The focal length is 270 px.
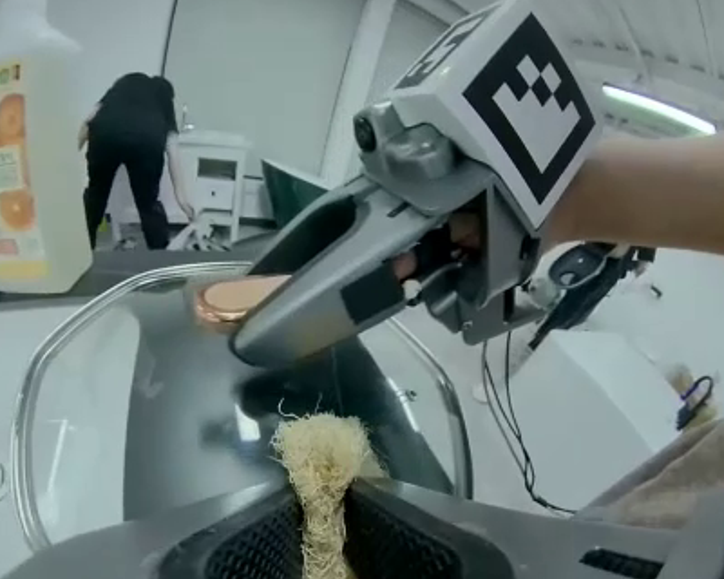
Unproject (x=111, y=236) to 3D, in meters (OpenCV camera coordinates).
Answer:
(-1.876, -0.508, 1.629)

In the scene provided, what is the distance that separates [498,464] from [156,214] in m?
2.316

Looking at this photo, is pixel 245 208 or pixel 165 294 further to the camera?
pixel 245 208

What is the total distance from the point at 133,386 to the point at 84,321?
8.1cm

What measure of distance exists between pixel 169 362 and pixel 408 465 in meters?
0.174

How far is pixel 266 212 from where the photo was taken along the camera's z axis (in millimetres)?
2648

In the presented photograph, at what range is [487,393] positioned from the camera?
1.493 m

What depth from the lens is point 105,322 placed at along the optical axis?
0.161 m

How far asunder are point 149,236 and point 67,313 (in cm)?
169.6

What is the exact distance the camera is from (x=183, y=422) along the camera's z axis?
12.3 centimetres

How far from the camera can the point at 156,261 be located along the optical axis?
0.267 meters

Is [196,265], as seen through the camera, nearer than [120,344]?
No

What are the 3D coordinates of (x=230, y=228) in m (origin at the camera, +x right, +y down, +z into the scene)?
(-1.058, -0.533, 2.128)

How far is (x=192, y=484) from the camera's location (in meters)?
0.097

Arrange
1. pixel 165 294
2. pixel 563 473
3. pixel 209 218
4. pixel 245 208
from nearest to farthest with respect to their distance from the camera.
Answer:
pixel 165 294 → pixel 563 473 → pixel 209 218 → pixel 245 208

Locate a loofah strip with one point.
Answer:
(323, 471)

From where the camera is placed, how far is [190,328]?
0.188 metres

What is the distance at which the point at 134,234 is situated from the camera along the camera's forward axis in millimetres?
1675
